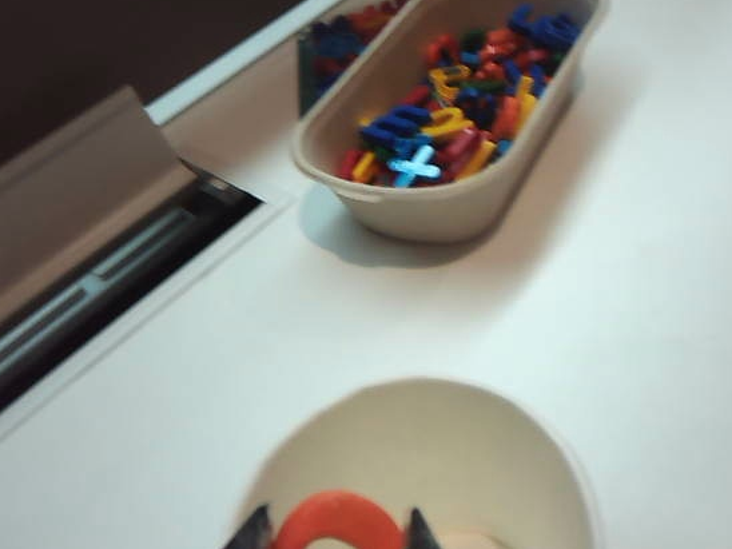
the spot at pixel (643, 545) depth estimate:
18 centimetres.
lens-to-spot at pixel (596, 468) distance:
20 centimetres.
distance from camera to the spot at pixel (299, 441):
14 centimetres.
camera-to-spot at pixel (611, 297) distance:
24 centimetres.
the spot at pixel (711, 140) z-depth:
29 centimetres.
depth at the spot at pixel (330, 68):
41 centimetres.
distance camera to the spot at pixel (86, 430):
27 centimetres.
